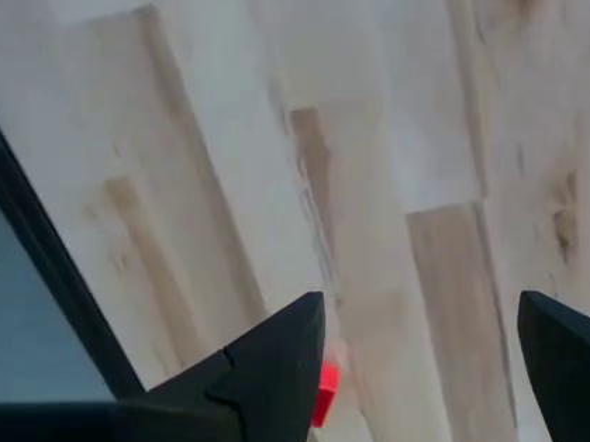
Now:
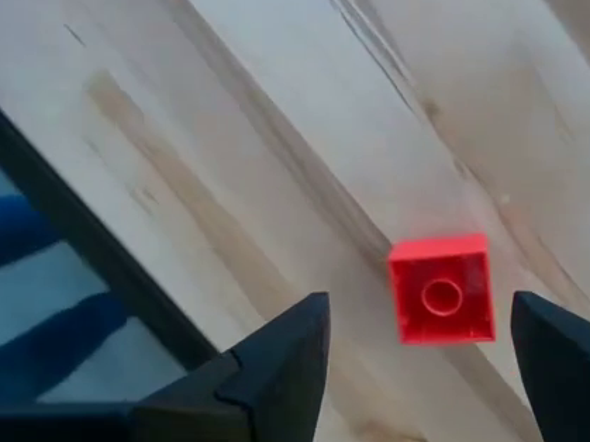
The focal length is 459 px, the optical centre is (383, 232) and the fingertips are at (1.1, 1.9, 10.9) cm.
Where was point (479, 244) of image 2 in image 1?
[334, 383]
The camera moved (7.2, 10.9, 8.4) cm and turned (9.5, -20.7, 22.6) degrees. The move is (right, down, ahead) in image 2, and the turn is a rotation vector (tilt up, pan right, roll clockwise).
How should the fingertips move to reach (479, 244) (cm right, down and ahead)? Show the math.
In image 1: (334, 383)
Lens distortion: small
Corrected for the turn = (334, 383) rotated by (-9.5, 20.7, -22.6) degrees = (589, 456)
Disparity in y = 456 − 244 = 212 px
Pixels from centre = 456 − 232 = 224 px
Depth = (focal length × move down − pixels from centre × move ahead) / disparity = (459 × 10.9 − 224 × 8.4) / 212 = (5003.1 − 1881.6) / 212 = 3121.5 / 212 = 14.7 cm
Right of the camera = (x − centre x) × depth / focal length = (479 − 383) × 14.7 / 459 = 3.1 cm
Down from the camera = (y − centre y) × depth / focal length = (244 − 232) × 14.7 / 459 = 0.4 cm
From the fingertips = (right, down, depth) − fingertips = (3.1, 0.4, 14.7) − (1.1, 1.9, 10.9) = (2.0, -1.5, 3.8) cm
Is that point where the fingertips would close? no
